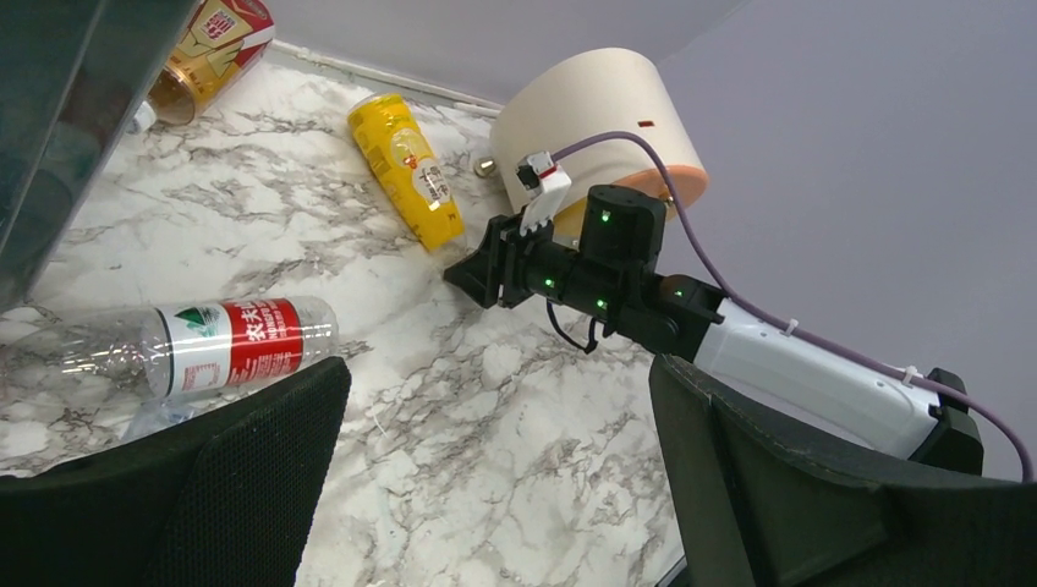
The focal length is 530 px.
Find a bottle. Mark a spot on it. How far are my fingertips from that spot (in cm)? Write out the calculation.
Where the fingertips would meet: pixel (497, 366), depth ~ 14.9 cm
Bottle: pixel (84, 361), depth ~ 36.0 cm
Ahead = object depth - fingertip depth = 36.0 - 14.9 = 21.1 cm
Right of the fingertips ~ -29.3 cm
Down from the fingertips ~ 2.3 cm
Total distance = sqrt(ahead**2 + right**2 + down**2) = sqrt(21.1**2 + (-29.3)**2 + 2.3**2) = 36.2 cm
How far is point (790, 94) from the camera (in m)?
0.800
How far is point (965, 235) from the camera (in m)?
0.681
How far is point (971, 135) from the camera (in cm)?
67.0
